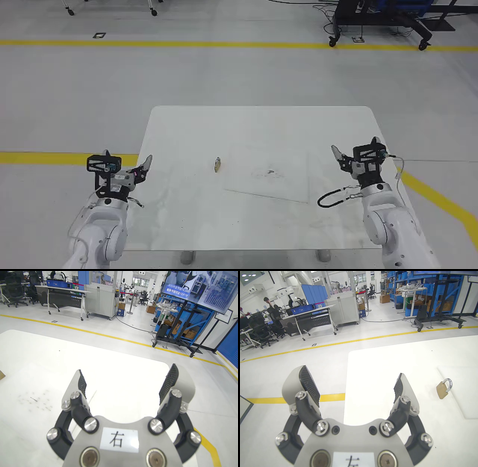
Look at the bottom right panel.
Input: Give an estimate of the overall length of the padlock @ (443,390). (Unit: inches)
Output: ~2.3 inches
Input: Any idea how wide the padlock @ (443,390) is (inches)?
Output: ~1.3 inches
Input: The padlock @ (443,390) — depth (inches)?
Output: ~9.7 inches
